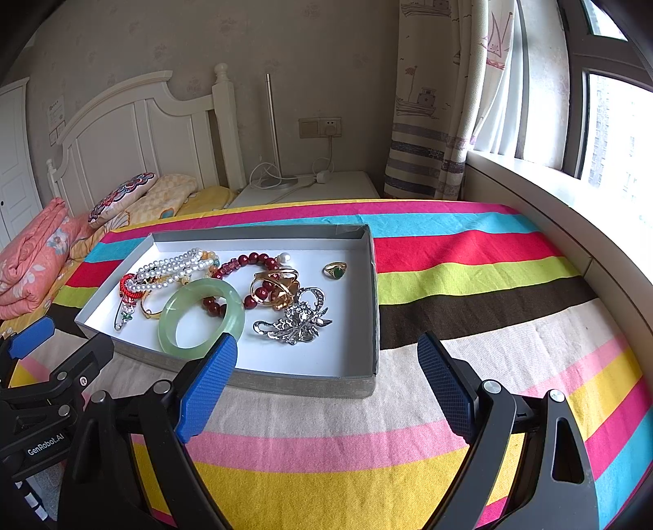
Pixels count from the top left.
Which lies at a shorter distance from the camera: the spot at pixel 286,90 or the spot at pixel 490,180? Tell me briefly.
I'd say the spot at pixel 490,180.
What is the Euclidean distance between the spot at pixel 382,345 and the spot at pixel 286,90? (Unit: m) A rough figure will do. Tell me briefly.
My estimate is 1.06 m.
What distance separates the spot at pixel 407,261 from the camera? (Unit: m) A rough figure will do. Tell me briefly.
About 0.26 m from the camera.
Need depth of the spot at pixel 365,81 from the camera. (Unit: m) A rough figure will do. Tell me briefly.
The spot at pixel 365,81 sits about 0.82 m away.
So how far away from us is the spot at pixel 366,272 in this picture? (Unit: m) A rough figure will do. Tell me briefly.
It's 0.23 m away.
